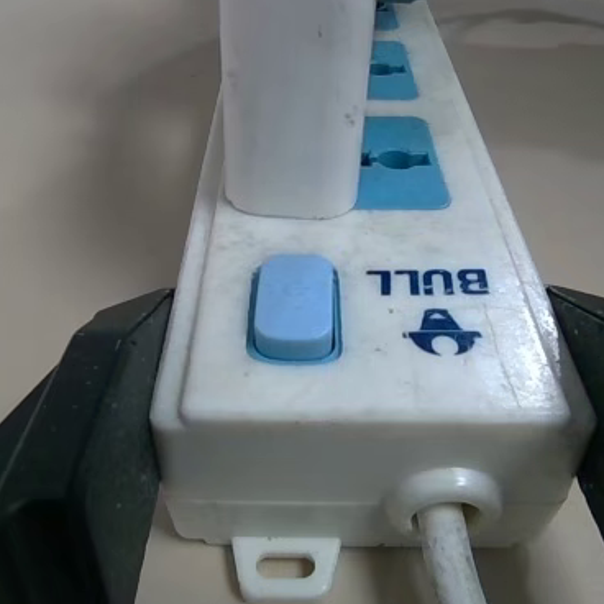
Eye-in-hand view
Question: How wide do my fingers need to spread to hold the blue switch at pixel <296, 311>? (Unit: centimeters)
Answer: 1.2 centimeters

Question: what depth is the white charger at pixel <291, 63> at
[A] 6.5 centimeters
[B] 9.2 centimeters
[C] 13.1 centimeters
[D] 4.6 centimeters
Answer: B

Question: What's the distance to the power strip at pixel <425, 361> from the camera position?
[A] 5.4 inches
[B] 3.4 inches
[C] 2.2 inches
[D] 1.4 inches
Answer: B

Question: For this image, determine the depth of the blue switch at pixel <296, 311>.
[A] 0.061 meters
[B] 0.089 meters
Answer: B

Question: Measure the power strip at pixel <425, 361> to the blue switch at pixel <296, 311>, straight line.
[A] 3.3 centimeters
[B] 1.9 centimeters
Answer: B

